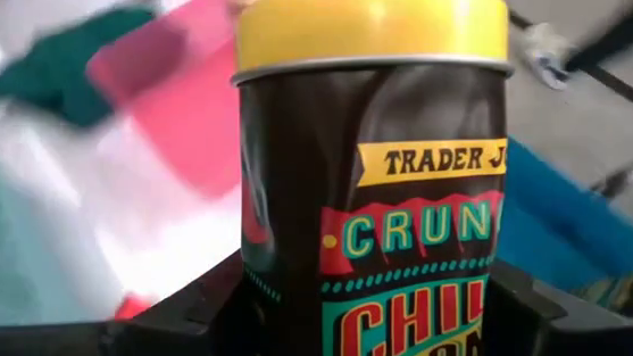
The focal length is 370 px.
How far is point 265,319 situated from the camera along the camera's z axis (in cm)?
6.9

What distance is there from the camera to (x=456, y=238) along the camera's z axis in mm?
62

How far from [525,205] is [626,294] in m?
0.12

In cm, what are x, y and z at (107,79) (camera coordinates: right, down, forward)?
(-21.6, -10.2, 38.5)

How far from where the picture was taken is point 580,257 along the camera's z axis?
343 mm

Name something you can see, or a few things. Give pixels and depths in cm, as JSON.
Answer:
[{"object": "yellow-lidded jar", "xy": [374, 184], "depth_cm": 5.9}]

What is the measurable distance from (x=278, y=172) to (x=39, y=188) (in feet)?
1.40

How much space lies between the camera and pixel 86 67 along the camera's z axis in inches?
15.77

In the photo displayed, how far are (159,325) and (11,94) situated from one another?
47.7cm

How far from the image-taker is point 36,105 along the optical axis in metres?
0.41

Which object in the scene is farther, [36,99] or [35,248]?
[36,99]

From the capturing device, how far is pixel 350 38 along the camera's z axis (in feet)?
0.19

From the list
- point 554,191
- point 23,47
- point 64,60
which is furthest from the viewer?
point 23,47

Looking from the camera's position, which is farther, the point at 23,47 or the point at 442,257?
the point at 23,47

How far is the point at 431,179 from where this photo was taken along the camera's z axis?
0.198 feet

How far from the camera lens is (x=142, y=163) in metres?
0.40

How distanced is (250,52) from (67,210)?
1.289ft

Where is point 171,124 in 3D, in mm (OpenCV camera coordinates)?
(-162, -59, 415)
